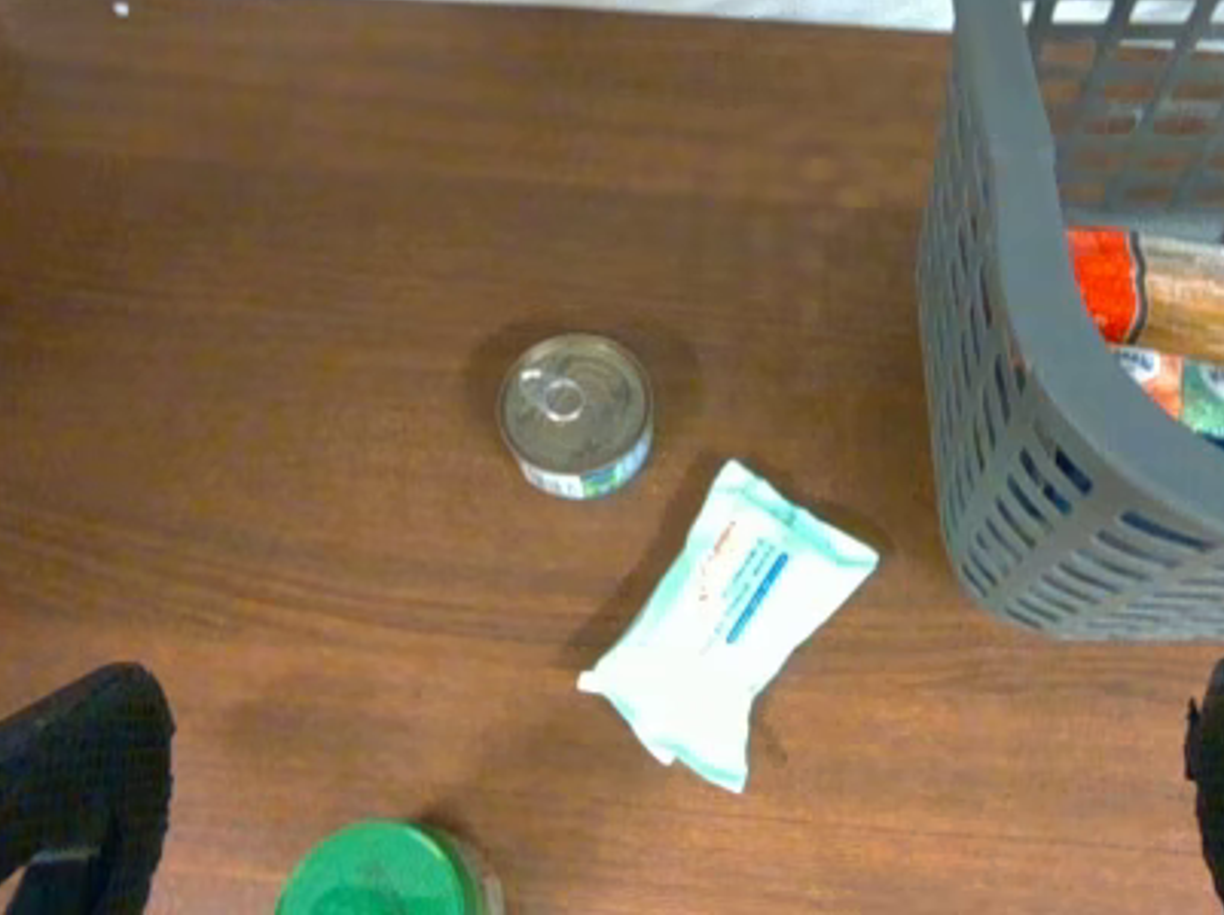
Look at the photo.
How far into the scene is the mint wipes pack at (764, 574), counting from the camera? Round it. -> 18 in.
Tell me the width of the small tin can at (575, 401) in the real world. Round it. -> 3 in.
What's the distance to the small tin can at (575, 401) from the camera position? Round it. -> 19 in.
